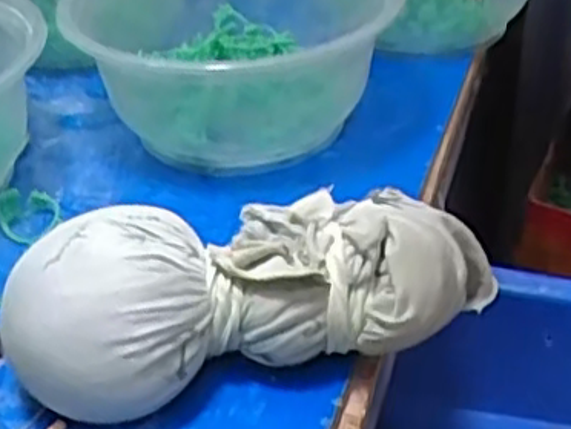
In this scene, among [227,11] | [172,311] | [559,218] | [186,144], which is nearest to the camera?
[172,311]

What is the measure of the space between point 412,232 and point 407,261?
0.011 metres

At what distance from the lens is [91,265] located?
238 millimetres

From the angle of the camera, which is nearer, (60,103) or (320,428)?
(320,428)

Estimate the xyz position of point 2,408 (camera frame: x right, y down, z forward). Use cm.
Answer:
(-8.2, 5.6, 26.2)

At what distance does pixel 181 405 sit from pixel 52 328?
0.046 meters

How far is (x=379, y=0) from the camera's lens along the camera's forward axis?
370mm

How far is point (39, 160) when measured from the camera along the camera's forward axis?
37.6 centimetres

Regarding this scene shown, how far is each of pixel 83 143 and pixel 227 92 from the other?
89mm

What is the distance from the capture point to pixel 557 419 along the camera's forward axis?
41.7 centimetres

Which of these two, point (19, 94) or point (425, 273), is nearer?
point (425, 273)

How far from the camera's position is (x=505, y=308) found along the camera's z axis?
39.3cm

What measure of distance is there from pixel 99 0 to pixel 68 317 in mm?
202

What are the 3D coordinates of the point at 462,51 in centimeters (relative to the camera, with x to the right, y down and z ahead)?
(8.5, -7.9, 44.0)

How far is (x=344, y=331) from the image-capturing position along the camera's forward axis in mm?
257

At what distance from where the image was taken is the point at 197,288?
0.820 feet

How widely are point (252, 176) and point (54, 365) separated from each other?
0.138 meters

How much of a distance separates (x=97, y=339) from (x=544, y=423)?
25.3 centimetres

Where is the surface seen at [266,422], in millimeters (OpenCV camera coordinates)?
(-5, 58, 255)

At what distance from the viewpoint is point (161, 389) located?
0.245 meters

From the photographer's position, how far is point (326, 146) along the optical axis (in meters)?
0.371

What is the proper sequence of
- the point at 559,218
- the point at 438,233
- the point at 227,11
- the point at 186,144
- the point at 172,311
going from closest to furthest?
the point at 172,311, the point at 438,233, the point at 186,144, the point at 227,11, the point at 559,218

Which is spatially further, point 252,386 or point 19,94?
point 19,94
